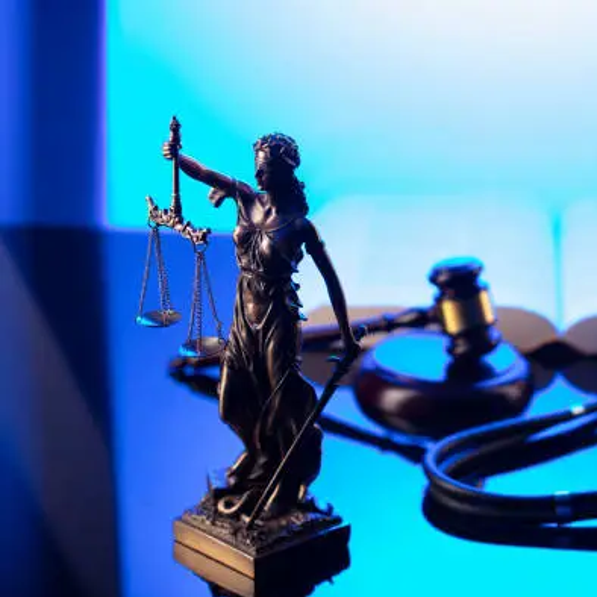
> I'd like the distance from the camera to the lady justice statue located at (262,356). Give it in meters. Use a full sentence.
The camera sees the lady justice statue located at (262,356) at a depth of 0.99 meters.
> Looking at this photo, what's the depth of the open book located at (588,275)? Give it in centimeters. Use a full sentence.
Looking through the camera, the open book located at (588,275) is about 142 centimeters away.
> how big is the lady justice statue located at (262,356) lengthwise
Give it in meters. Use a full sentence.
At its longest, the lady justice statue located at (262,356) measures roughly 0.20 meters.
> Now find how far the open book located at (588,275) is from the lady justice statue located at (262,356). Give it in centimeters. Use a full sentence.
distance from the lady justice statue located at (262,356) to the open book located at (588,275) is roughly 47 centimeters
